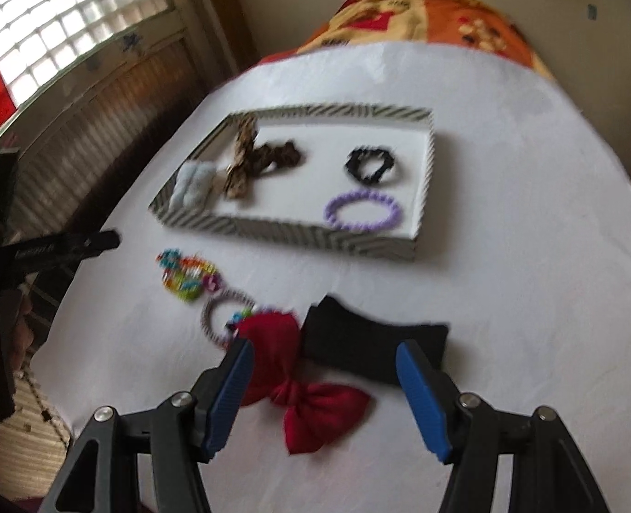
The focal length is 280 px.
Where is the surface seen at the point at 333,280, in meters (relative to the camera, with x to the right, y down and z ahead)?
(0.015, 0.021, 0.246)

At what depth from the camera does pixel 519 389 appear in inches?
6.14

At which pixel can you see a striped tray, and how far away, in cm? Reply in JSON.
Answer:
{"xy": [289, 233], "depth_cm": 26.0}

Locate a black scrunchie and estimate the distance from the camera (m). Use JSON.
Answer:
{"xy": [372, 165], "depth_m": 0.319}

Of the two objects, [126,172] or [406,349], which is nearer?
[406,349]

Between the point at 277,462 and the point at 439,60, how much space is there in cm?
57.7

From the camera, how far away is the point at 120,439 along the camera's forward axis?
5.3 centimetres

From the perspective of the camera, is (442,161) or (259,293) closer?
(259,293)

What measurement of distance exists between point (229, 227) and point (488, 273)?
10.18 inches

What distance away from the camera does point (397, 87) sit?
0.376m

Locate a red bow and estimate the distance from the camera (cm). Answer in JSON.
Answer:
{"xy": [308, 394], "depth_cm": 17.5}

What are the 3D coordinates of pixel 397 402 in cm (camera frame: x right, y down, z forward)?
(5.9, 10.5, 17.7)

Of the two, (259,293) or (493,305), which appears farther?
(259,293)

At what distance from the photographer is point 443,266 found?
0.754 feet

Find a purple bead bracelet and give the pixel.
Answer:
[364, 211]

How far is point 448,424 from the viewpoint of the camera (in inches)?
2.50

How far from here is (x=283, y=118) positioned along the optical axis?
40.7 centimetres

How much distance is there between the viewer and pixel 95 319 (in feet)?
0.936

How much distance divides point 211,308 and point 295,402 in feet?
0.428

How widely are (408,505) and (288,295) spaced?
201 millimetres

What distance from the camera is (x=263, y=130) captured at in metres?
0.423
